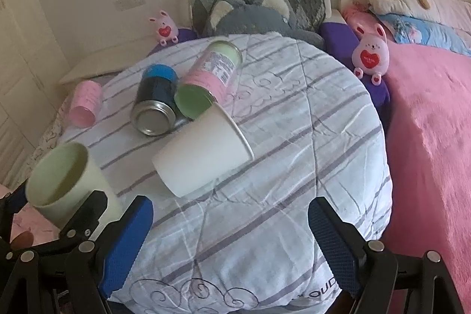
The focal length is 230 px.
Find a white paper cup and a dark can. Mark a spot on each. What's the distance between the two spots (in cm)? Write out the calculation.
White paper cup: at (209, 147), depth: about 21.9 cm
Dark can: at (153, 114), depth: about 29.9 cm
Gap across the image: about 9.3 cm
Depth gap = 29.9 - 21.9 = 8.0 cm
Straight-line distance = sqrt(gap across the image^2 + depth gap^2) = sqrt(9.3^2 + 8.0^2) = 12.3 cm
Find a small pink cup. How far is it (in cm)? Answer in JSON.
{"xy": [87, 101], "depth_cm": 36.2}
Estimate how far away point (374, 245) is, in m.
0.068
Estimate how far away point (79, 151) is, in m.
0.191
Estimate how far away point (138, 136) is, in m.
0.333
